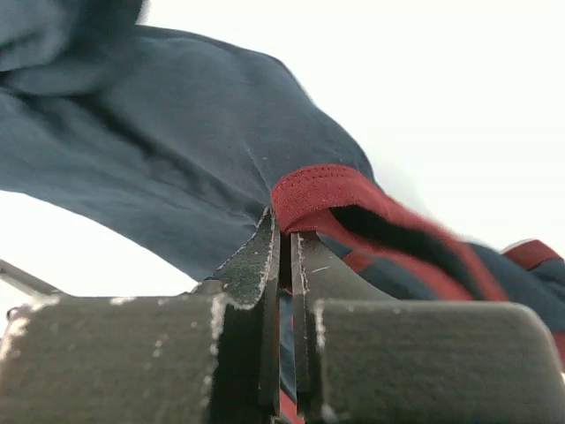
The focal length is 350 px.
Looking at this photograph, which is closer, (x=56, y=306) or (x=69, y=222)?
(x=56, y=306)

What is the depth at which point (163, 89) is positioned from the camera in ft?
0.65

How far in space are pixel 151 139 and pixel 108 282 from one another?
313 mm

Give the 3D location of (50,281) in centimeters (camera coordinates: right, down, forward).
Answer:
(-36.7, 11.8, 50.0)

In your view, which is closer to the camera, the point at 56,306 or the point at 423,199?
the point at 56,306

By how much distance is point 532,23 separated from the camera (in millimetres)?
247

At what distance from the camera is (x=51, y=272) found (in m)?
0.50

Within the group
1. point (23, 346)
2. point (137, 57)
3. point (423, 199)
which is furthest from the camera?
point (423, 199)

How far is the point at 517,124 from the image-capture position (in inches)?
9.70

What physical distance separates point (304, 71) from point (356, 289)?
300 millimetres

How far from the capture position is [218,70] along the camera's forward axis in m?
0.18

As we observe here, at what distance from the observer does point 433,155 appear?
0.27 metres

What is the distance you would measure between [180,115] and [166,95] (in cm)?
1.5

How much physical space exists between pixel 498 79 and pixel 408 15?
0.09 meters

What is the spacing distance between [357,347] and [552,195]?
0.27 metres

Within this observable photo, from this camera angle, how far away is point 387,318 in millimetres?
32

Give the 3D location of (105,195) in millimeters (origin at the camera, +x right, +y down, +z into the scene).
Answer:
(-126, -6, 226)

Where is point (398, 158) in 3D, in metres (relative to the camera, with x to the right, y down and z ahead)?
(0.088, -0.038, 0.285)

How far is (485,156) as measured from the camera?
0.26 m

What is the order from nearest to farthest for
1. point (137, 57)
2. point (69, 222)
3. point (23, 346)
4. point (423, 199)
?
1. point (23, 346)
2. point (137, 57)
3. point (423, 199)
4. point (69, 222)

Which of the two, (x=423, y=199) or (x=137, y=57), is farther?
(x=423, y=199)

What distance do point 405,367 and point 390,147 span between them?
276 millimetres

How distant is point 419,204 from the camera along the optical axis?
273mm
